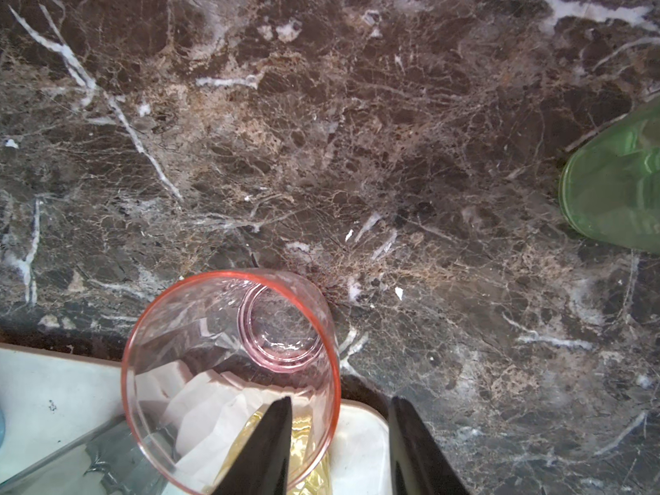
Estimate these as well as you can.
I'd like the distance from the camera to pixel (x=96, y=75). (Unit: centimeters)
Close to 19.8 cm.
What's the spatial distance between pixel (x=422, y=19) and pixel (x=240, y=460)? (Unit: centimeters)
It comes to 23.1 cm.
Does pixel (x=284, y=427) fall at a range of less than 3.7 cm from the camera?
nope
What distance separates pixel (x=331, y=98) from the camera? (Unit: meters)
The depth is 0.186 m.
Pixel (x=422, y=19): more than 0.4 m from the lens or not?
nope
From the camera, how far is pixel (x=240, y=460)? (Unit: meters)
It's 0.067 m away.
